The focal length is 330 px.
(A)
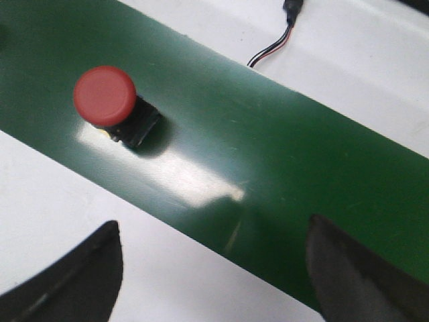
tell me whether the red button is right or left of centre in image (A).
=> Left
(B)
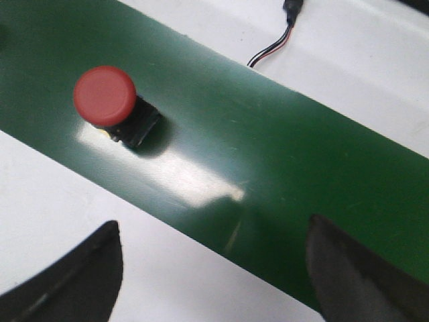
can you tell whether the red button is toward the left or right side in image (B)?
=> Left
